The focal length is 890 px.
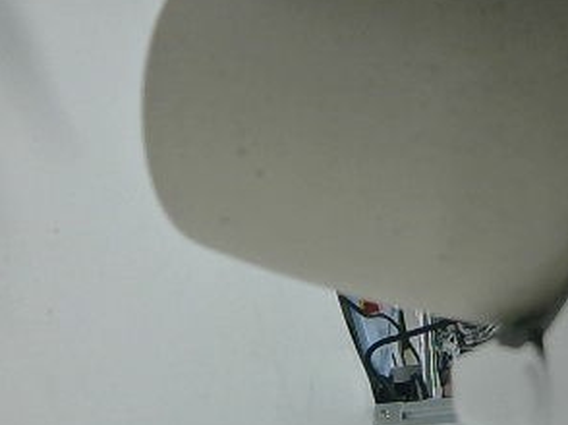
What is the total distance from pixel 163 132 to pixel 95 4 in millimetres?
272

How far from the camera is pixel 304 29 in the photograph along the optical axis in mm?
118

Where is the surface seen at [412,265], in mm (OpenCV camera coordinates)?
(16, 7, 114)

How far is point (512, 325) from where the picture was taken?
0.115 m

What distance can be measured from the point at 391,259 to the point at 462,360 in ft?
0.066

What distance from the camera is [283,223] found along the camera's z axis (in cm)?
12.3

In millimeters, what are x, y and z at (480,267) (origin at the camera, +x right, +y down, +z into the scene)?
(24, 7, 108)

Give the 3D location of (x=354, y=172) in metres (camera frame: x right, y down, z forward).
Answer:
(0.009, -0.005, 0.113)

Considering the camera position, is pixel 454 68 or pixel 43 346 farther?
pixel 43 346

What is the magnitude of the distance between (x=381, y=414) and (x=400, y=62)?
2.264 feet

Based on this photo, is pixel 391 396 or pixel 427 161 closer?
pixel 427 161

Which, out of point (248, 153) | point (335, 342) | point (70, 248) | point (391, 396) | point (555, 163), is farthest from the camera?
point (391, 396)

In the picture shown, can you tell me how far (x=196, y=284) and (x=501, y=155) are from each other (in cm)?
35.9

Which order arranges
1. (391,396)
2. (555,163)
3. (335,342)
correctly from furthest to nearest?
1. (391,396)
2. (335,342)
3. (555,163)

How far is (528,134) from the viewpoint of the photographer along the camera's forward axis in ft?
0.326

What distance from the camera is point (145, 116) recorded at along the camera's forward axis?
0.438 ft

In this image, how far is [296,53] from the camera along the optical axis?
118 millimetres

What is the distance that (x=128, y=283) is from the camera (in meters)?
0.387

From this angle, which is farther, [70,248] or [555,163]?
[70,248]

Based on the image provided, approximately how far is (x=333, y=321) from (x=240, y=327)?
7.73 inches

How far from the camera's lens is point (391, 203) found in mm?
111

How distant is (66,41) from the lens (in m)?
0.360
